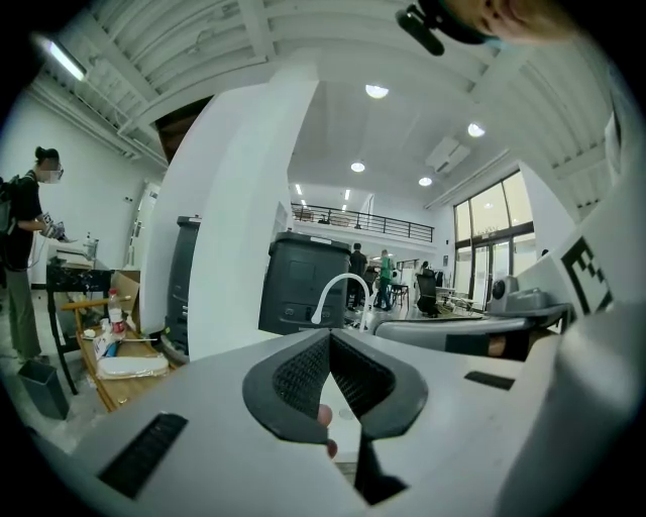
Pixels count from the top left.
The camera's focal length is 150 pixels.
Give the depth of pixel <235, 208> relative to the camera. Measure in centimetres. around 47 cm
Range to the faucet located at <319, 307> in centimetres? around 47 cm
Tell me the distance from the viewpoint to pixel <422, 302>. Measure in centimetres. around 242 cm
How far apart, point to point, are pixel <379, 239> and the faucet located at <319, 307> in centimetres? around 605 cm
Give me the direct distance from pixel <397, 183> to pixel <422, 302>. Measure in centimetres. around 516 cm
Distance of pixel <400, 243> from the lens in centimetres? around 599 cm
